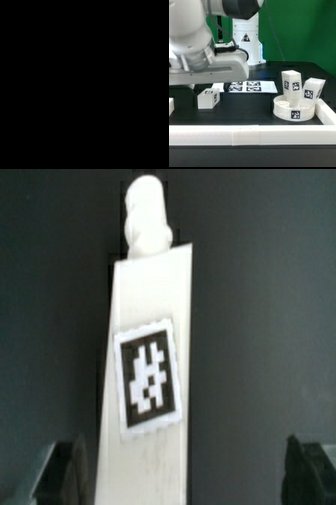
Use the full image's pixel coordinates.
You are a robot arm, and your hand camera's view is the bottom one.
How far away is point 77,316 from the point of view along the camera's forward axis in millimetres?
135

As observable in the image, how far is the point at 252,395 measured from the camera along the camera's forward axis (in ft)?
0.45

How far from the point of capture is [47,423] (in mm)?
125

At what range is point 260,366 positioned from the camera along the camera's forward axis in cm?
14.0

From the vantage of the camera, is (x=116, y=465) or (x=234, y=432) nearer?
(x=116, y=465)

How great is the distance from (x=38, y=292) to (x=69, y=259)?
20mm

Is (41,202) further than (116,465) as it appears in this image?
Yes

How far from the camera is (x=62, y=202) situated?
145 millimetres

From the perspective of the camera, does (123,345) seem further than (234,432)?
No

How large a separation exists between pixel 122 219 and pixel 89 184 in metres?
0.02

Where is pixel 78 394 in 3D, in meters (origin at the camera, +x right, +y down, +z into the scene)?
(-0.049, 0.018, 0.128)

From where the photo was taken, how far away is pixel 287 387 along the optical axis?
139mm

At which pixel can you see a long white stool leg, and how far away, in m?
(145,379), 0.098 m

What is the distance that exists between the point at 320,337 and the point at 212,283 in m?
0.07

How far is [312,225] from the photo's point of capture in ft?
0.52

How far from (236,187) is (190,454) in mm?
102

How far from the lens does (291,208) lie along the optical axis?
15.9 cm

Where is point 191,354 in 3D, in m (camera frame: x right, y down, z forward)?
(0.012, 0.007, 0.138)
